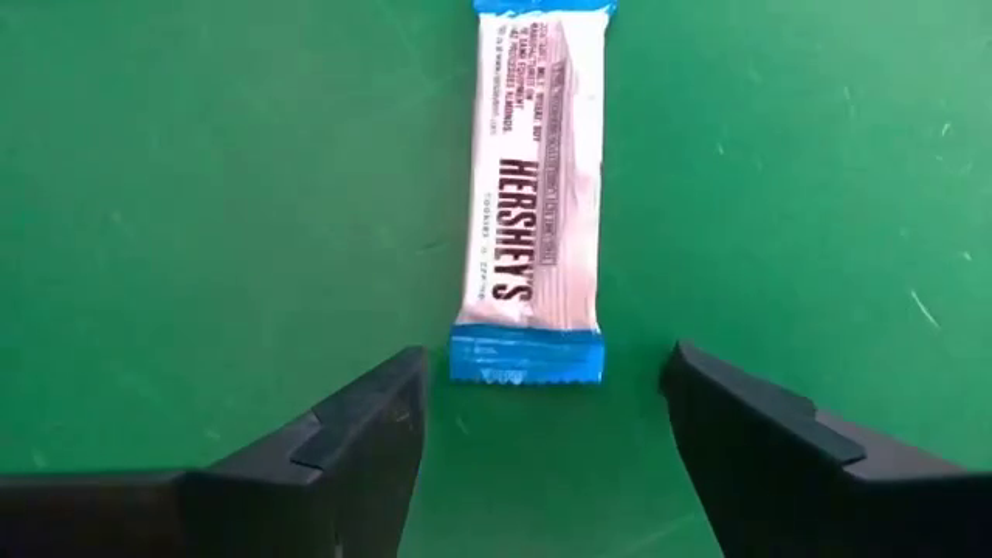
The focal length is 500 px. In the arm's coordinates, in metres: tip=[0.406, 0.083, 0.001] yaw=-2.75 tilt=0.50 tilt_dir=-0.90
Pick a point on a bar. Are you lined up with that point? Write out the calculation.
Bar: at (532, 191)
Where the gripper would land: (552, 363)
Error right in the image ≈ -0.003 m
Error up in the image ≈ 0.036 m
Image right, in the arm's axes = (cos(yaw), sin(yaw)) = (cos(-2.75), sin(-2.75)) = (-0.924, -0.382)
Image up, in the arm's axes = (-sin(yaw), cos(yaw)) = (0.382, -0.924)
Move = error right × image right + error up × image up = -0.003 × (-0.924, -0.382) + 0.036 × (0.382, -0.924) = (0.017, -0.032) m
New position = tip + move = (0.406, 0.083) + (0.017, -0.032) = (0.423, 0.051) m
Distance to move = √(0.017² + (-0.032)²) = 0.036 m
Lined up (within 0.02 m)? 0.036 ≥ 0.02, so no
